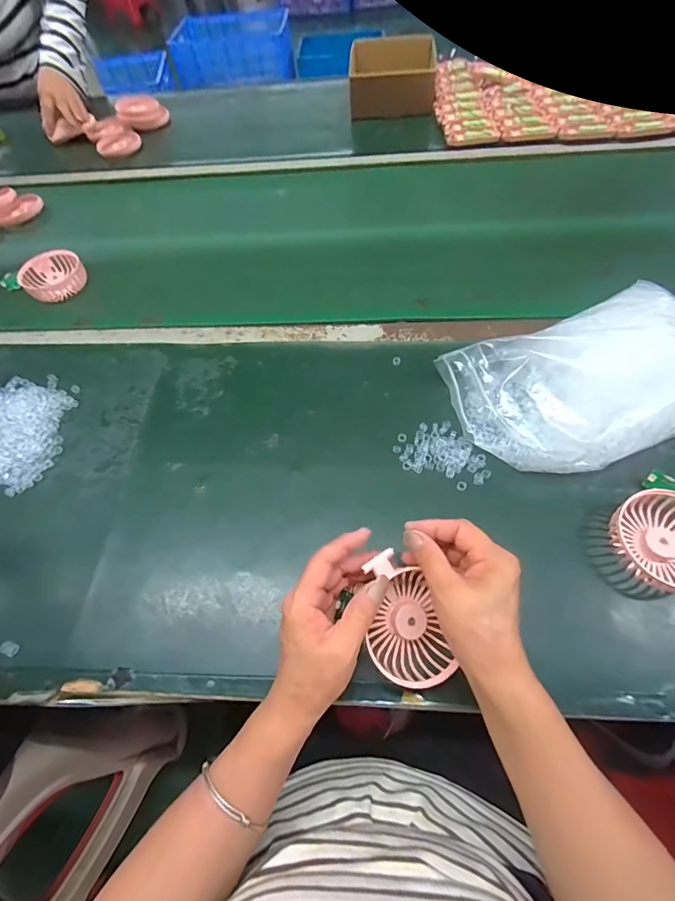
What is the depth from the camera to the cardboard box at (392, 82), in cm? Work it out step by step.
Opposite edges: (348, 76), (435, 76)
Actual size parallel to the image plane ≈ 18.7 cm
Size in pixels = 435 - 348 = 87 px
Focal length ≈ 400 px
Distance from the camera = focal length · actual size / size in pixels = 400 · 18.7 / 87 = 86.0 cm
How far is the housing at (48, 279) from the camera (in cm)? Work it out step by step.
Opposite edges: (16, 276), (88, 276)
Actual size parallel to the image plane ≈ 11.0 cm
Size in pixels = 88 - 16 = 72 px
Distance from the camera = focal length · actual size / size in pixels = 400 · 11.0 / 72 = 61.1 cm
